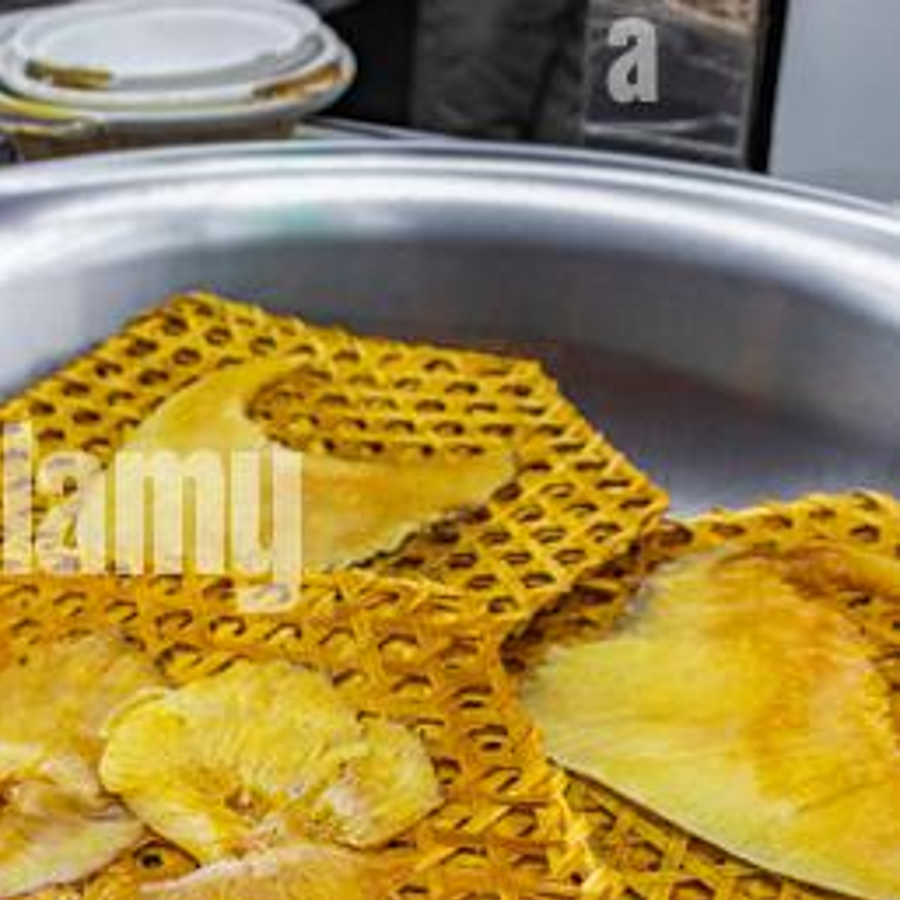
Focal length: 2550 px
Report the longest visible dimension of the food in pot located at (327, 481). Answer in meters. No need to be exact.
0.14 m
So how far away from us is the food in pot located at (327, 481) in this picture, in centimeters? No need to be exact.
91 cm
